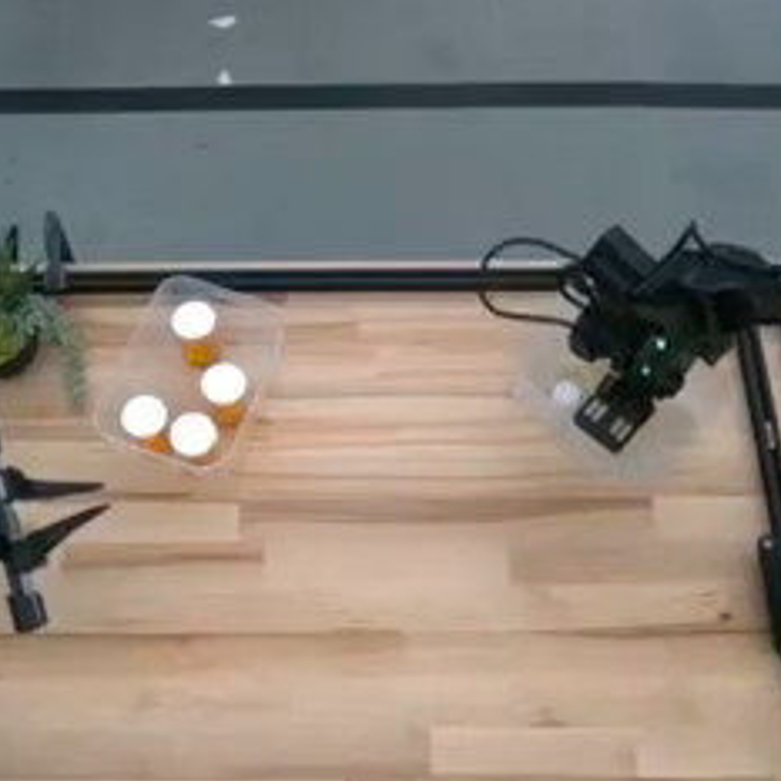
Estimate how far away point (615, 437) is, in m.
1.018
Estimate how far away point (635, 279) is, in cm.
94.8
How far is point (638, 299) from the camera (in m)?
0.919
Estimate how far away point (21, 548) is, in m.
0.868
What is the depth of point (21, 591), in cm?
85.4
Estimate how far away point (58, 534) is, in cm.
88.0
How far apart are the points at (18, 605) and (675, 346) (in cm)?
59.8
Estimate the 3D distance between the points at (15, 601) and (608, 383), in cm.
59.9
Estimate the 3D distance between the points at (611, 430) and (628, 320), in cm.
10.8
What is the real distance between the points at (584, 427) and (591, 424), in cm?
1.1
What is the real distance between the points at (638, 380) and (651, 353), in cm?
6.0
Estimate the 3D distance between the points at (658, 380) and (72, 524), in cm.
55.3
